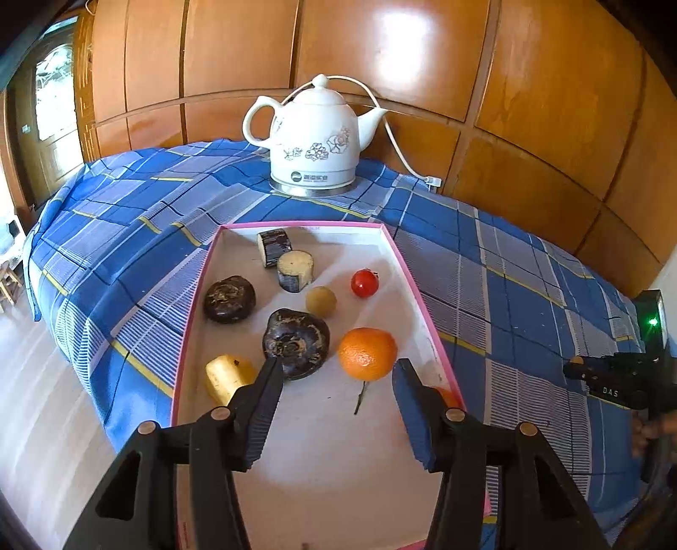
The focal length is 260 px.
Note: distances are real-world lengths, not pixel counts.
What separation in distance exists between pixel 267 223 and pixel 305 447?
8.65 inches

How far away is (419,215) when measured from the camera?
1.244ft

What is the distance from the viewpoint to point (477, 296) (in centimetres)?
27.8

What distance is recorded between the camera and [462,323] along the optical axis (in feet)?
0.80

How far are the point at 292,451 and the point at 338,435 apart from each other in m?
0.03

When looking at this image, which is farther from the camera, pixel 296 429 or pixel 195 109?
pixel 195 109

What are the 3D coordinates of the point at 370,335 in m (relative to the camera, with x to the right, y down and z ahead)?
(0.023, 0.027, 0.174)

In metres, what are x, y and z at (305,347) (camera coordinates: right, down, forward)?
(-0.021, 0.035, 0.172)

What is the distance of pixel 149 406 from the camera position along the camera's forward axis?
0.486 feet

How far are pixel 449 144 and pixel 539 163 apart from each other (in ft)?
0.67

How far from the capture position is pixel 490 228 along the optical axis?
40.9 cm

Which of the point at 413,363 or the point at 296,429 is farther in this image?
the point at 413,363

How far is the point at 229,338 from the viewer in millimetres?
197

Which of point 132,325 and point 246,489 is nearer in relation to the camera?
point 246,489

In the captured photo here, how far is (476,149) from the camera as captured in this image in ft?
1.34

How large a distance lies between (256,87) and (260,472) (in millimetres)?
697

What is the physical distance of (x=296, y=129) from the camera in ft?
1.04

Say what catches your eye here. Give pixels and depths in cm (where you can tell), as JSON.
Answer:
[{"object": "white ceramic kettle", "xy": [315, 141], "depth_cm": 32.2}, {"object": "pink-rimmed tray", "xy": [395, 303], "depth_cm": 24.3}, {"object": "small red fruit", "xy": [364, 283], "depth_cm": 23.2}, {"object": "wooden wall panels", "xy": [528, 105]}, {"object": "tan round fruit", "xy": [321, 300], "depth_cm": 21.2}]
